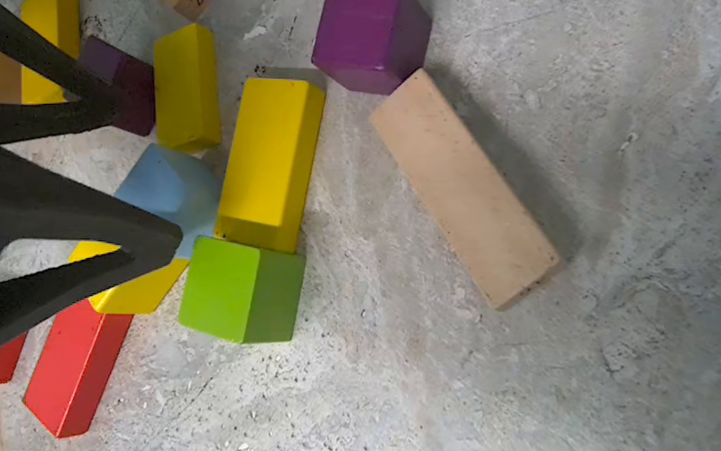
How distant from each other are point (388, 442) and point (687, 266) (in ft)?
0.345

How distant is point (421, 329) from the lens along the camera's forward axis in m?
0.210

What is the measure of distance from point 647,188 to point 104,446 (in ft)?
0.754

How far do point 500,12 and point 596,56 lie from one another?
0.118ft

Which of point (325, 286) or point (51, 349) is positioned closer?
point (325, 286)

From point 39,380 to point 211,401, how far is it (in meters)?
0.083

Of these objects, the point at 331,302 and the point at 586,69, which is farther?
the point at 331,302

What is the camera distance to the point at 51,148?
0.994 feet

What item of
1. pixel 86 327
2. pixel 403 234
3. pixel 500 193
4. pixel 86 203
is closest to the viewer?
pixel 86 203

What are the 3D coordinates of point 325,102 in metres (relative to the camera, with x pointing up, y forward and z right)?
(0.046, 0.236, -0.014)

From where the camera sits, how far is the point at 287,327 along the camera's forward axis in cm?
22.6

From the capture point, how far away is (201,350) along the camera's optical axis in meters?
0.247

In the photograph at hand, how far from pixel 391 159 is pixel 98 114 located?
0.120 m

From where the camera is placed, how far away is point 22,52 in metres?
0.204

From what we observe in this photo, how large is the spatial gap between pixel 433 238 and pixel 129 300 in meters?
0.124

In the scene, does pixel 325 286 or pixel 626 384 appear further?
pixel 325 286

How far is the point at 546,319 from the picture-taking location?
194 mm

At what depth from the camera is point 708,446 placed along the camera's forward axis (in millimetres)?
174

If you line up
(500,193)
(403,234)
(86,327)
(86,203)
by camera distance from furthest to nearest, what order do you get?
(86,327), (403,234), (500,193), (86,203)

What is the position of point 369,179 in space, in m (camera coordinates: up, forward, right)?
(0.017, 0.225, 0.003)

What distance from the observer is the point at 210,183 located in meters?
0.241

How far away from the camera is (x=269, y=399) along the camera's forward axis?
23.1 cm

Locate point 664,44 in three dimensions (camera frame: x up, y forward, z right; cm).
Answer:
(5.3, 18.9, 9.4)
